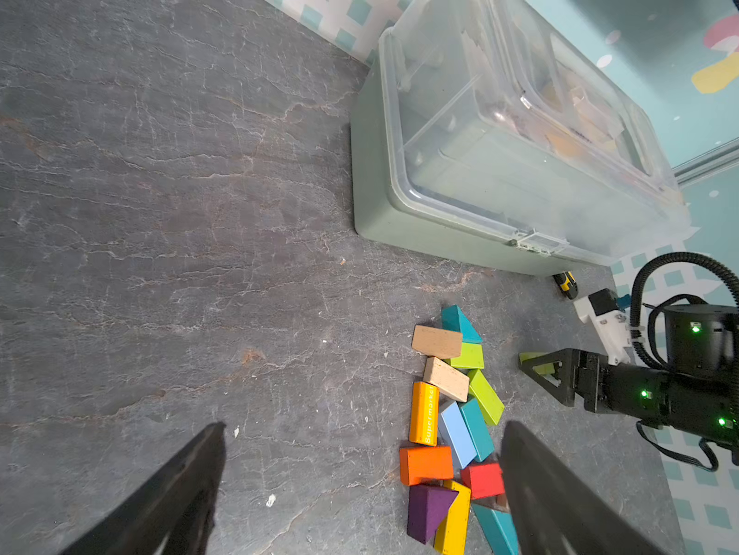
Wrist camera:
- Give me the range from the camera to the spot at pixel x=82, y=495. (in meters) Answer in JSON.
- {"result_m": 0.204}
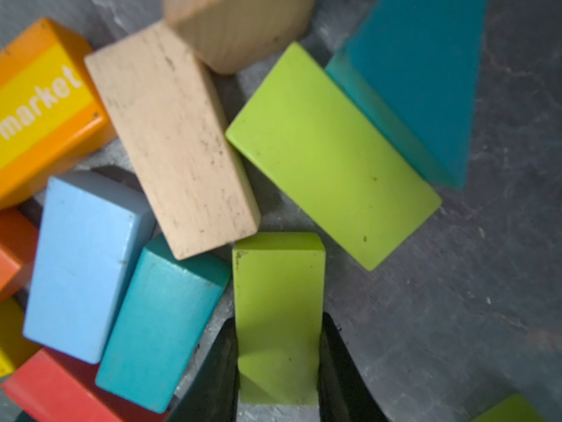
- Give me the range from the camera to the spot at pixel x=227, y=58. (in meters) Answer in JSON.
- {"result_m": 0.060}
